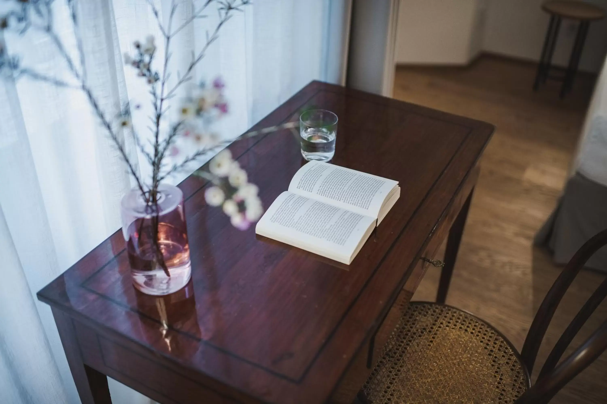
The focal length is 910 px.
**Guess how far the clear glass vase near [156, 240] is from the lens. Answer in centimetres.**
145.2

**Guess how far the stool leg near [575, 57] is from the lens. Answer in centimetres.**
365.1

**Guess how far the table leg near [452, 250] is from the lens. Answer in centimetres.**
221.1

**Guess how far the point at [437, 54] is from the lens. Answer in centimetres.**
390.7

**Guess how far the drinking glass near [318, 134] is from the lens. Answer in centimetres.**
184.1

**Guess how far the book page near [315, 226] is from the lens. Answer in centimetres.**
161.0

